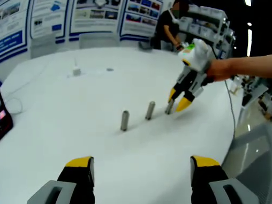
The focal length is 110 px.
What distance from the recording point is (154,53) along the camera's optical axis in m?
1.09

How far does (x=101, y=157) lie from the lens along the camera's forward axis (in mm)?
202

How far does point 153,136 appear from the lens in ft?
0.87

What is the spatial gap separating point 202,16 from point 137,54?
7.206 ft

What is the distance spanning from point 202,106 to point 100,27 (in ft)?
7.00

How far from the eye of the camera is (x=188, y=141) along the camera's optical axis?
268 mm

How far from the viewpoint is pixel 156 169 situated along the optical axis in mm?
197

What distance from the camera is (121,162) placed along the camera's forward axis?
201 millimetres

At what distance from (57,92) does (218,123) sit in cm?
60.7

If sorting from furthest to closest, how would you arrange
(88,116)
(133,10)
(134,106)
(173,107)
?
(133,10), (173,107), (134,106), (88,116)

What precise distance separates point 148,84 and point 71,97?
31.5cm

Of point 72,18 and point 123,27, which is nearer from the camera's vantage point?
point 72,18

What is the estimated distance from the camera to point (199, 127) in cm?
31.6

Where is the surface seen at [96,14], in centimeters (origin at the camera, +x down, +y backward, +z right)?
(-156.6, -149.2, -71.7)

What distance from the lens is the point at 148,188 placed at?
16.3 centimetres

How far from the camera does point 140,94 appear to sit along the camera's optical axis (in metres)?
0.41

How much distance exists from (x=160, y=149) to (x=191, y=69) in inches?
9.10

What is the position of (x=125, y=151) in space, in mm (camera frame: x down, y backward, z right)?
(103, -223, -23)

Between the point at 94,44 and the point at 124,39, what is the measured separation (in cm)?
144.7

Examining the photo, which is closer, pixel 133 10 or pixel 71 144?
pixel 71 144

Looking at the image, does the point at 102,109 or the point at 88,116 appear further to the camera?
the point at 102,109

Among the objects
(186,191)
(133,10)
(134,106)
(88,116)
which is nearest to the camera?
(186,191)

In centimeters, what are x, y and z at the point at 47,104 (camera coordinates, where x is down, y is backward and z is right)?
(0.5, -28.2, -28.2)
